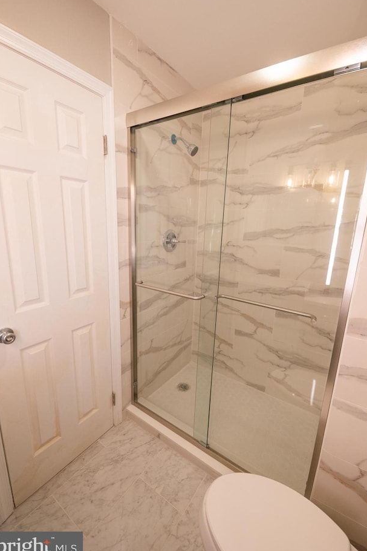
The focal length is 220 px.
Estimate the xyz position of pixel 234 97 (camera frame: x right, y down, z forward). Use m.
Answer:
(0.23, -0.79, 0.98)

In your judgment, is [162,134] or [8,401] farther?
[162,134]

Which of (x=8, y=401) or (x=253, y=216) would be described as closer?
(x=8, y=401)

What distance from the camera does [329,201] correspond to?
147 centimetres

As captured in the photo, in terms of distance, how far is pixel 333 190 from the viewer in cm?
145

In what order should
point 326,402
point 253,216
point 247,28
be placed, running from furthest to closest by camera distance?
point 253,216 > point 247,28 > point 326,402

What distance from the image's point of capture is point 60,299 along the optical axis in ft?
3.66

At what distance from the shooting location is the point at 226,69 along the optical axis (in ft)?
4.88

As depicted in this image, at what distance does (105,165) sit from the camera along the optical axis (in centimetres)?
120

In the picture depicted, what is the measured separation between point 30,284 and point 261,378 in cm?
181

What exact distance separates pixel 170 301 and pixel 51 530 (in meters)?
1.32

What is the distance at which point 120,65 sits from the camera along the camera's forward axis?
1.17 metres

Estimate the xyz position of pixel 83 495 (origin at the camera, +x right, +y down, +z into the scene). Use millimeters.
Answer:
(-516, 1128, 1162)

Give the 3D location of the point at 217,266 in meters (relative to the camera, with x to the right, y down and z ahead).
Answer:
(0.23, -0.06, 1.48)

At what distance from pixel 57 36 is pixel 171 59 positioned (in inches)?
30.0

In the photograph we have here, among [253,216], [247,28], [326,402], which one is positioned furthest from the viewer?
[253,216]

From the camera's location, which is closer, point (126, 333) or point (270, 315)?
point (126, 333)

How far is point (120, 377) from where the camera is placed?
1.52 metres

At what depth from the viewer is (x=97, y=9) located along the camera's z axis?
1.04 metres

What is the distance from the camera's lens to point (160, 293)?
1.68 meters

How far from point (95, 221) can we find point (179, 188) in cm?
73

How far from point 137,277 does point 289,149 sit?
137 cm

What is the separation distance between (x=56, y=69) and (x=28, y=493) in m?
2.00
